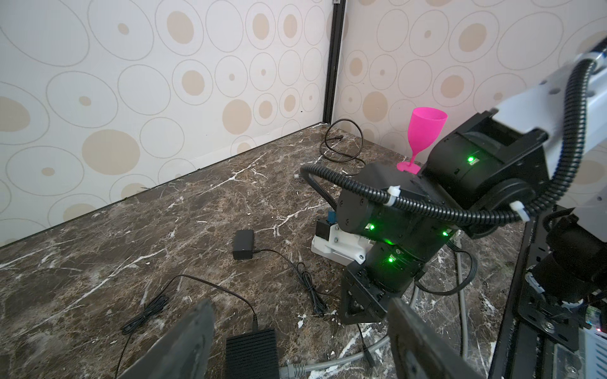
0.11 m: is the black ribbed switch at (x=253, y=351) farther than that from the camera?
yes
Compare the depth of the surface at (x=520, y=112) and the surface at (x=208, y=282); which is closer to the camera?
the surface at (x=520, y=112)
From this vantage point, how far off is the surface at (x=196, y=252) in metres?
0.416 m
Quick one: the surface at (x=531, y=238) or the surface at (x=360, y=191), which is farther out from the camera?
the surface at (x=531, y=238)
how far is it the surface at (x=196, y=252) to the black ribbed switch at (x=253, y=351)
(Unit: metres)
0.216 m
how far is it the surface at (x=520, y=112) to the surface at (x=531, y=238)
(Unit: metres)
0.461 m
Kindly provide the distance between the surface at (x=208, y=282) and the surface at (x=360, y=191). (Unit: metres)
0.325 m
Can you estimate how far the surface at (x=437, y=309) is from the surface at (x=196, y=267) in metres?
0.422 m
